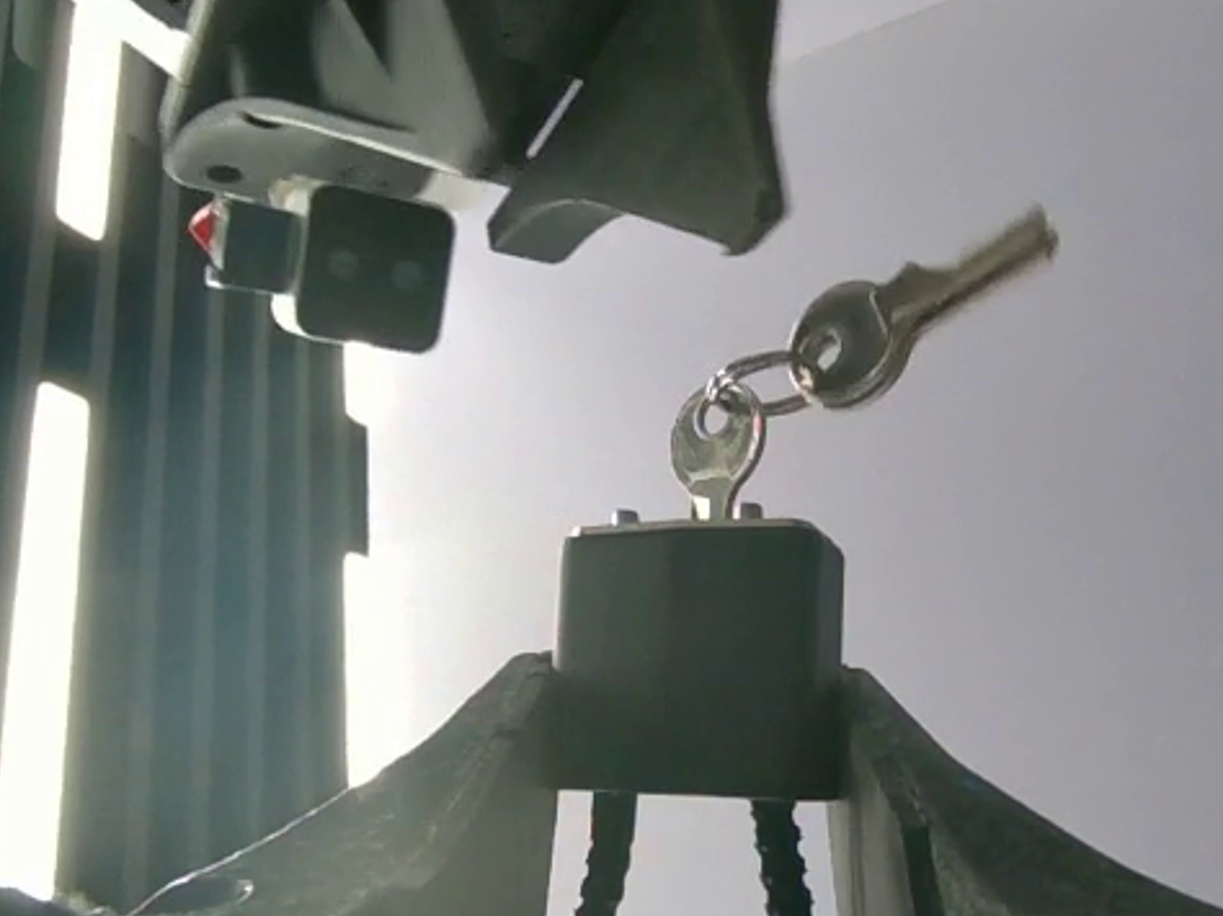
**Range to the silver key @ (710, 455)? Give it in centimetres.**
Maybe 13.7 centimetres.

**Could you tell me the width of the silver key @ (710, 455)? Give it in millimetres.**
12 millimetres, roughly.

